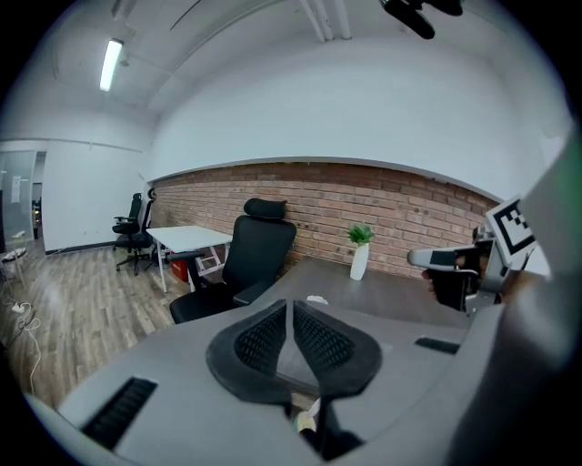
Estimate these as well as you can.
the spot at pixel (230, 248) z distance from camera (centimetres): 100.3
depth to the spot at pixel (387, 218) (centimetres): 78.3
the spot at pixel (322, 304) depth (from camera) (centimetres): 37.5
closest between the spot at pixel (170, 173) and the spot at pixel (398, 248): spot at pixel (398, 248)
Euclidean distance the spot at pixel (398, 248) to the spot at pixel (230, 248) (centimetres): 119.8
